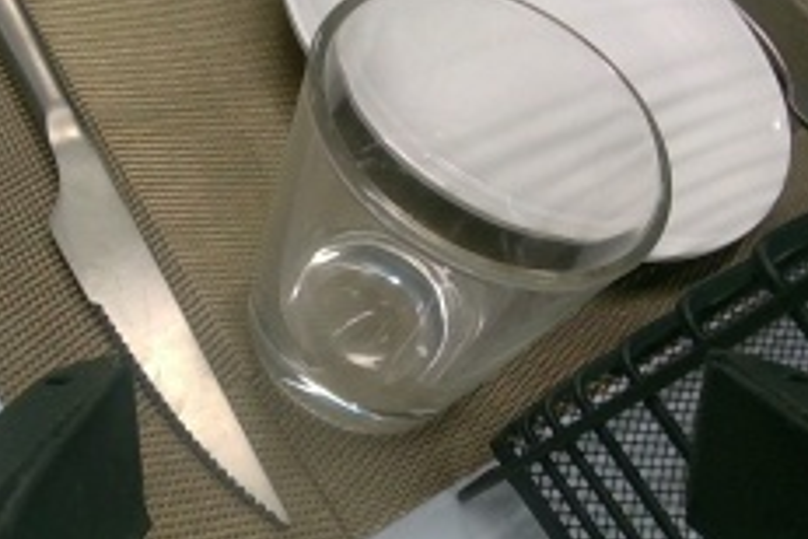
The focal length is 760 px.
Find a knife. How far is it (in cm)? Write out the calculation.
Position in the image: (127, 281)
Edge pixels: (63, 250), (132, 215)
Size in pixels = √((132 − 63)² + (250 − 215)²) = 77 px
Physical size ≈ 2.0 cm
Distance from the camera = focal length × physical size / size in pixels = 760 × 2.0 / 77 = 19.7 cm
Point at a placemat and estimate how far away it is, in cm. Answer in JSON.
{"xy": [180, 155], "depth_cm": 22.0}
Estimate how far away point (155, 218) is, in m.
0.21
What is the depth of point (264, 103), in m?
0.24
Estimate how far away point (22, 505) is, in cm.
6.7
